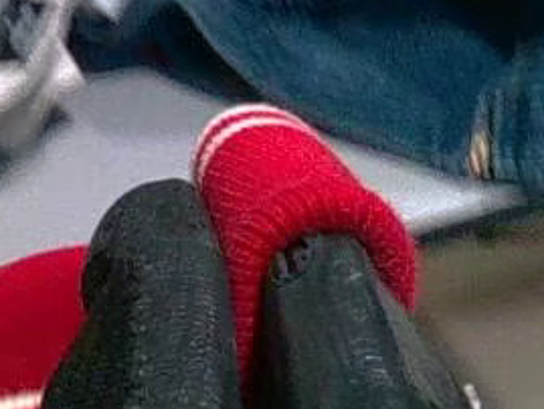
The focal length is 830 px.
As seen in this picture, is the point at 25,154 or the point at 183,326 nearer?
the point at 183,326

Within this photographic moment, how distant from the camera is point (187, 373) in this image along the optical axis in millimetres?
61

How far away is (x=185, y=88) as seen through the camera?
43.7cm

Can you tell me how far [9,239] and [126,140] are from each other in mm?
84

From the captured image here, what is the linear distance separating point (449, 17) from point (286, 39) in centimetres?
8.2

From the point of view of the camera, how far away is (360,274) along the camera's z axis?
7.4cm

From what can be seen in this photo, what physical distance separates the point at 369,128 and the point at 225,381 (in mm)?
333

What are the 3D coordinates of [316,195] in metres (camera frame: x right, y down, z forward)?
(0.004, -0.001, 0.078)

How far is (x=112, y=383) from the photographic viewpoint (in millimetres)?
61

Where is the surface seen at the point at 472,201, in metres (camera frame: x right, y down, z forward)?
(0.082, -0.002, 0.359)

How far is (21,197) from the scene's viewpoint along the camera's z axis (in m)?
0.37

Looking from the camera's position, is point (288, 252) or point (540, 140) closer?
point (288, 252)

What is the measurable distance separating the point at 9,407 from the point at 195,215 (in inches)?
1.53

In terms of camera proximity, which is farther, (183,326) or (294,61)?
(294,61)

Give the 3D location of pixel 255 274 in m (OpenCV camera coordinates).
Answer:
(-0.002, 0.006, 0.076)

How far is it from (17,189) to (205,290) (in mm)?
321

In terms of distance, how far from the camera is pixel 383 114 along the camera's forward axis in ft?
1.29

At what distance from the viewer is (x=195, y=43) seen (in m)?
0.43

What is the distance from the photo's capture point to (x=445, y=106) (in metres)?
0.39

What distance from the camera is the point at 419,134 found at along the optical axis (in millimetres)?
382
